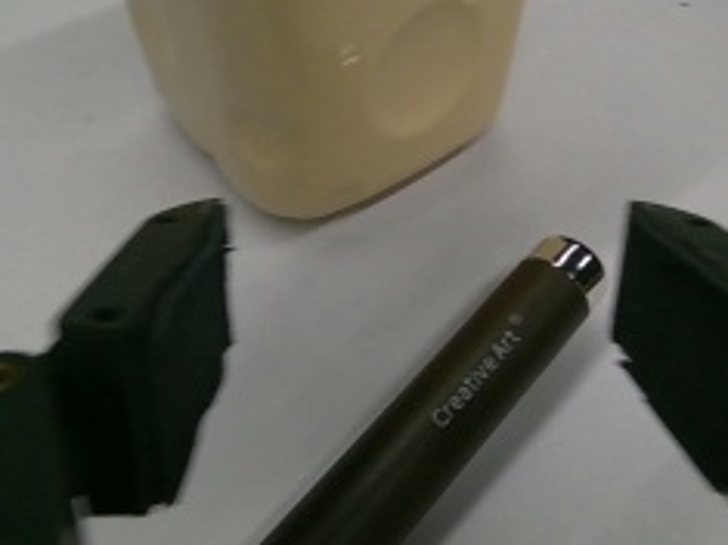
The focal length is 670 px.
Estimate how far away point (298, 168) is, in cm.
15.4
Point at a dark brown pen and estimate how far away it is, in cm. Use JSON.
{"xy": [419, 425], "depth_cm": 12.5}
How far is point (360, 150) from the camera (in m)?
0.16
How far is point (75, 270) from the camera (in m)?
0.17
